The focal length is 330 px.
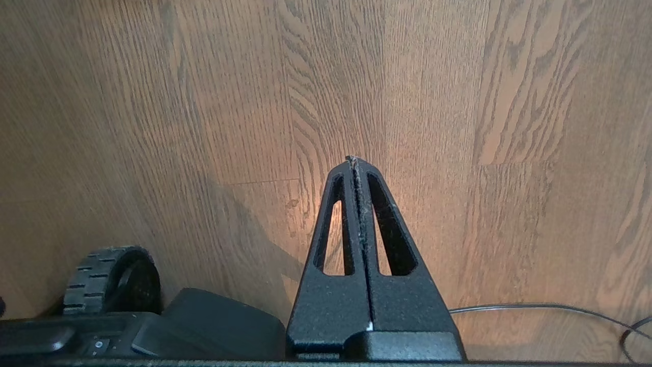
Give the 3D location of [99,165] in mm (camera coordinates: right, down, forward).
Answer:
(-329, -30, 471)

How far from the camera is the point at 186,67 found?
0.415m

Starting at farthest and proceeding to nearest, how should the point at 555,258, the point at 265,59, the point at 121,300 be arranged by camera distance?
1. the point at 555,258
2. the point at 121,300
3. the point at 265,59

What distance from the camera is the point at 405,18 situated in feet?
1.278

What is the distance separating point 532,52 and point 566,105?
0.091m

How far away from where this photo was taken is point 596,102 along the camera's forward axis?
431 mm

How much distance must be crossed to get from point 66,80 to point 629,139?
0.762m

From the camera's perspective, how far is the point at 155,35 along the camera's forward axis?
40.0 cm

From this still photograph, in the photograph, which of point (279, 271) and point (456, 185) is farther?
point (279, 271)

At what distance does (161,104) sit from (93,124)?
0.102 m

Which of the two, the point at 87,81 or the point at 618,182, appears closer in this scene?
the point at 87,81

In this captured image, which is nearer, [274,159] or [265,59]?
[265,59]

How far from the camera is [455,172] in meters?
0.467

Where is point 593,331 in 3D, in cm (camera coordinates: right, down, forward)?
(48.7, 26.4, 59.6)

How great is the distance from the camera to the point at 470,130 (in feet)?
1.453

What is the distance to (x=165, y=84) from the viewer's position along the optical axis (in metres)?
0.424

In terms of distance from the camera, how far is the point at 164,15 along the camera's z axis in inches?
15.38

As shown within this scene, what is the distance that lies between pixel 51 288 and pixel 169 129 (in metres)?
0.382

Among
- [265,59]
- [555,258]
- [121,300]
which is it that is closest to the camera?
[265,59]

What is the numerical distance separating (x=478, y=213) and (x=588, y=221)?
0.585 feet

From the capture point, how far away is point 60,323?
1.123 ft

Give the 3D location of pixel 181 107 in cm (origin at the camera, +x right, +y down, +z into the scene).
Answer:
(-19.5, -10.5, 43.7)

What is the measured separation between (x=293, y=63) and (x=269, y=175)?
0.157m
